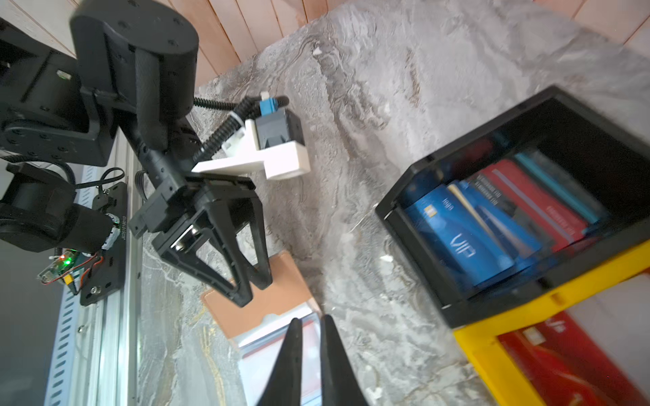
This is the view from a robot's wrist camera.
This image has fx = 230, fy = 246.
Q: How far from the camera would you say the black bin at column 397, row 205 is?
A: 23 centimetres
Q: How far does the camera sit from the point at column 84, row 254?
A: 37 centimetres
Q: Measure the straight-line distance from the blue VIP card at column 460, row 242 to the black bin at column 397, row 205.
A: 7 centimetres
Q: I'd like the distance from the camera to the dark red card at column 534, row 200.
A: 22 centimetres
